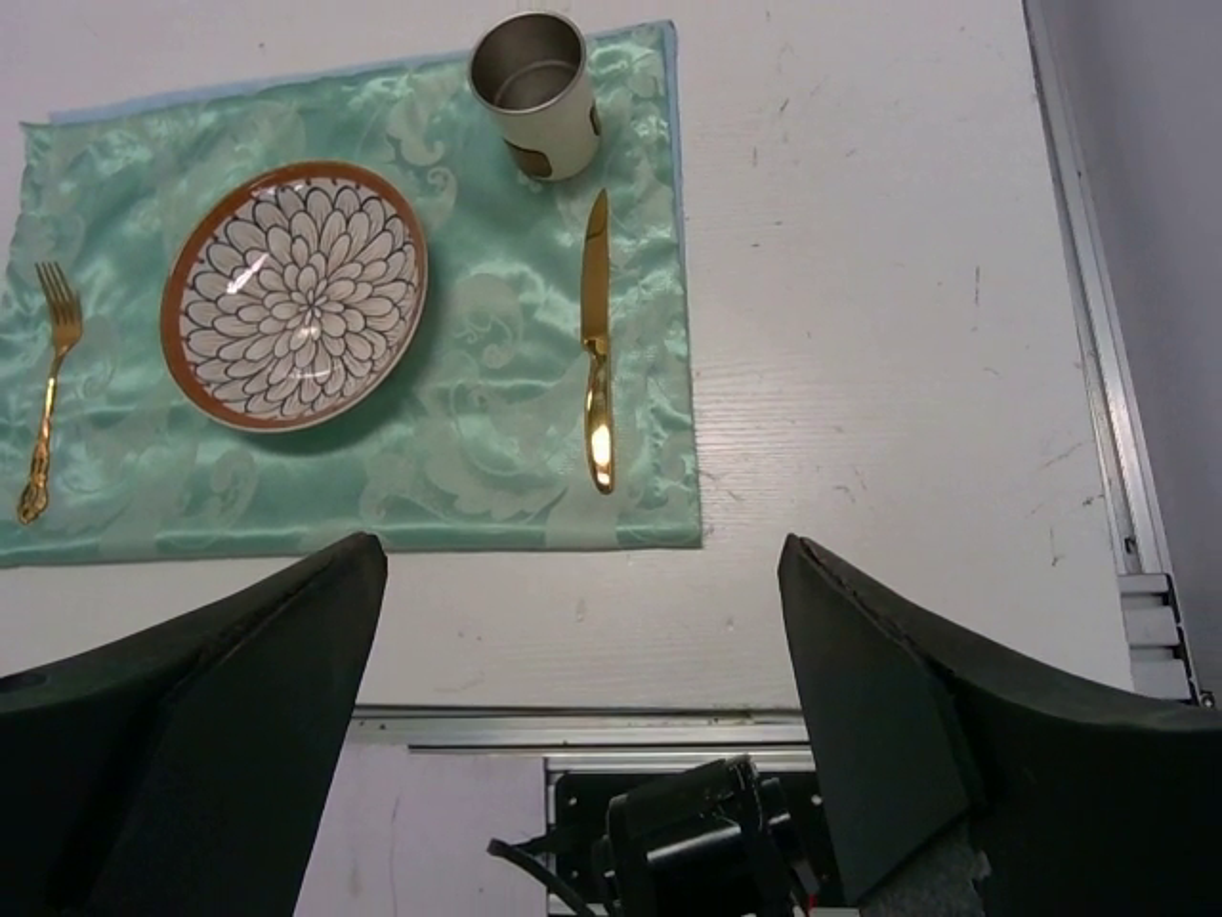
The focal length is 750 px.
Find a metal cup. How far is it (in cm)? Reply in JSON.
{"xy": [533, 92], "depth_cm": 51.1}
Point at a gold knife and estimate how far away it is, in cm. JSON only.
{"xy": [598, 344], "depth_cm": 50.4}
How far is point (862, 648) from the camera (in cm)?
10.4
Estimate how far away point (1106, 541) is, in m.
0.425
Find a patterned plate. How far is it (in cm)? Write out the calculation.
Pixel: (294, 293)
Edge pixels: (191, 401), (399, 193)
Apparent span = √((399 - 191)² + (401 - 193)²) = 294 px
Actual span ≈ 20.5 cm
Depth = focal length · actual span / apparent span = 750 · 20.5 / 294 = 52.3 cm
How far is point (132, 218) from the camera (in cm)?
60.1
